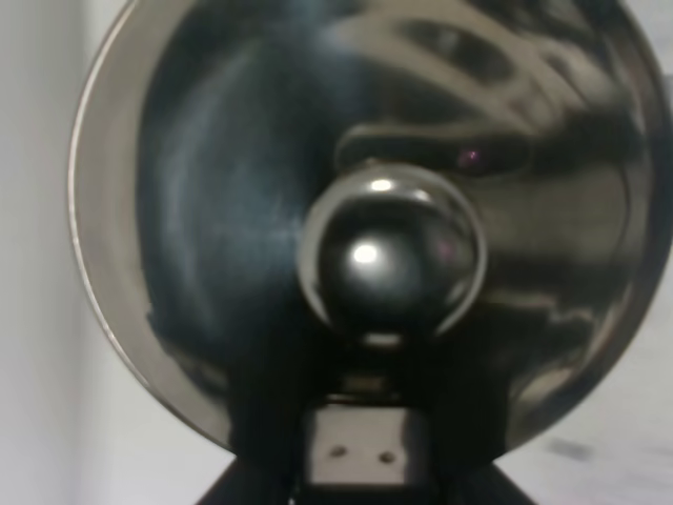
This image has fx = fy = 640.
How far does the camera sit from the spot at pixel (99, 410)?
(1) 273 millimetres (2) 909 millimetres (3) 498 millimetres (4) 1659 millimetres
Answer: 3
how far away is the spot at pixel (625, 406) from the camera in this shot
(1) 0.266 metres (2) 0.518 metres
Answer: 1
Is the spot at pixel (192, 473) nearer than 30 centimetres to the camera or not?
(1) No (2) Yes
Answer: 1
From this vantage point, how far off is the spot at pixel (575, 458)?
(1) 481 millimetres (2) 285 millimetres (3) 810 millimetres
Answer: 2
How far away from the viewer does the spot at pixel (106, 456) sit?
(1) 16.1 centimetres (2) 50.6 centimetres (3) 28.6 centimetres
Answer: 2
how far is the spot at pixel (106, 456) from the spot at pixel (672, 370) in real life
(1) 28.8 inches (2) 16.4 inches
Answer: 2
